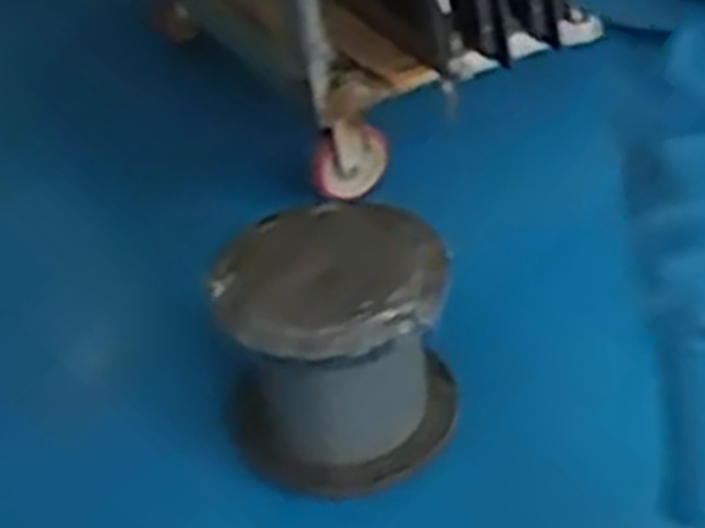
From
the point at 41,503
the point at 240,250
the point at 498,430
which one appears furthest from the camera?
the point at 498,430

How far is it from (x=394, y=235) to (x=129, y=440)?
0.61 m

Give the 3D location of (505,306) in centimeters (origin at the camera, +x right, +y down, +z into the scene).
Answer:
(23.4, 6.6, 198.2)

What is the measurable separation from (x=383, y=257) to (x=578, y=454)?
691 millimetres

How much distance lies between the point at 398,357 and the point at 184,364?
1.720 ft

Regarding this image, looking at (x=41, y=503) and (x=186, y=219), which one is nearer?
(x=41, y=503)

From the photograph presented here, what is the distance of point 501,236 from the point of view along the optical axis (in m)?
1.97

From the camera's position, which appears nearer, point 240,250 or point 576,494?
point 240,250

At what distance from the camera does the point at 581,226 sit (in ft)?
6.60

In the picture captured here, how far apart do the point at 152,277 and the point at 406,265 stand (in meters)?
0.65

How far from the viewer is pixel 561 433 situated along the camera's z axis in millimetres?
1977

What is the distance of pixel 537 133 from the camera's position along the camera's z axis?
1944 mm

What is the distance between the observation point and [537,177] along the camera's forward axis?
1961 millimetres

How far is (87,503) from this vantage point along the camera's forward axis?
6.056ft

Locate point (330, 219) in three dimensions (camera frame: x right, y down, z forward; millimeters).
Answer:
(-26, -50, 1489)

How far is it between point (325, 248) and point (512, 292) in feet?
1.95

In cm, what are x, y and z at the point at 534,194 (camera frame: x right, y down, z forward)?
(27.4, -10.4, 196.7)

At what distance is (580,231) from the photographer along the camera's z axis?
201.7 cm

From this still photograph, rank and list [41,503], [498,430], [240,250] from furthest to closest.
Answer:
[498,430]
[41,503]
[240,250]

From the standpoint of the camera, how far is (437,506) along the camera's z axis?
6.592ft

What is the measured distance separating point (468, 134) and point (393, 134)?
4.51 inches

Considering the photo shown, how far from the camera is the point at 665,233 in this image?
17.81 inches

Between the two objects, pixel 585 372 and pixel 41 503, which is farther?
pixel 585 372
